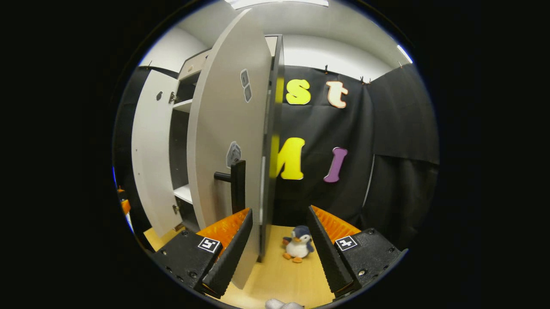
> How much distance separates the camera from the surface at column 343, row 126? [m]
0.786
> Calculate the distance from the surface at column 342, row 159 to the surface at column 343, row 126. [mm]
263
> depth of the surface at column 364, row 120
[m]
0.753
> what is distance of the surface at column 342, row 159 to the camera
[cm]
82.7
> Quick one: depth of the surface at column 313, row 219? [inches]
4.7
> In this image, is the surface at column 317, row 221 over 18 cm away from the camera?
nope
